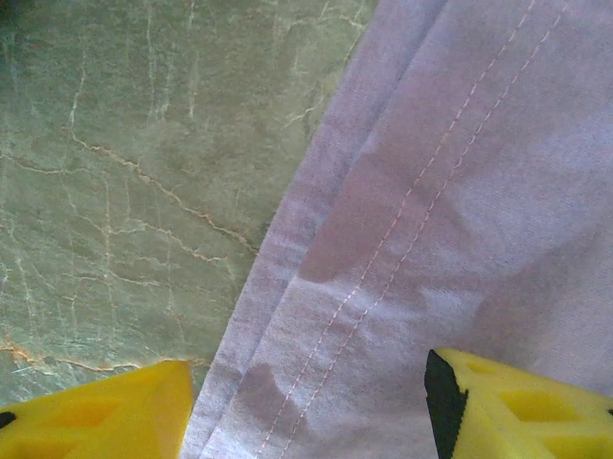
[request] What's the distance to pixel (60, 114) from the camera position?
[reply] 112 mm
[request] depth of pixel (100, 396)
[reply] 71 mm
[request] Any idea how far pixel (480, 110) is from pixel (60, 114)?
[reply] 117 mm
